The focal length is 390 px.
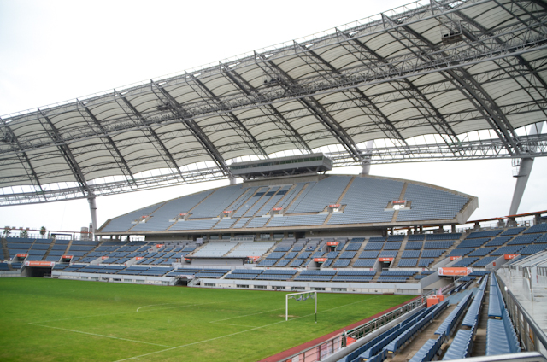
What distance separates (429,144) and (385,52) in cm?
1615

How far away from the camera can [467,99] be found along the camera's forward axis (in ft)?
128

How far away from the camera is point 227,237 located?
60.6m

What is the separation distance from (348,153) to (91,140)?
1441 inches

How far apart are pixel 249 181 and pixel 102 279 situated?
27120 millimetres

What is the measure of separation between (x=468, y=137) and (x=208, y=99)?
96.2 feet

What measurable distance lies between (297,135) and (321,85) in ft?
57.6

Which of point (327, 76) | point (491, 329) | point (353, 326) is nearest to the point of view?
point (491, 329)

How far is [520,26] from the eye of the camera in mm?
27438

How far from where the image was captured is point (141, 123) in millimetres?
44656

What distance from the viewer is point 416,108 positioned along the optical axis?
42.6 meters

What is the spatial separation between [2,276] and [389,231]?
5613 centimetres

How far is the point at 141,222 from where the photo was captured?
2677 inches

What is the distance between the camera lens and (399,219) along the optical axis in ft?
151

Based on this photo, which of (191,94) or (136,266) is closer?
(191,94)

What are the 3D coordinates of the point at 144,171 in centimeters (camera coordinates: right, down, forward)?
(-2078, -158, 6222)

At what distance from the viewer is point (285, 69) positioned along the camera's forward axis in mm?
38969

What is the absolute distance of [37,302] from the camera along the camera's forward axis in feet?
99.8

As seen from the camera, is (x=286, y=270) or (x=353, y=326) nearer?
(x=353, y=326)

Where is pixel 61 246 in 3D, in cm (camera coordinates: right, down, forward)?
(-3742, 1152, 6831)

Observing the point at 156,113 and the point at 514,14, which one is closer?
the point at 514,14

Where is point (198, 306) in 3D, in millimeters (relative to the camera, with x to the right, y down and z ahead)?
(-5880, 9844, 30484)

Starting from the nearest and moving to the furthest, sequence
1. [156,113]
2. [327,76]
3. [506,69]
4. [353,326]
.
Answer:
1. [353,326]
2. [506,69]
3. [327,76]
4. [156,113]
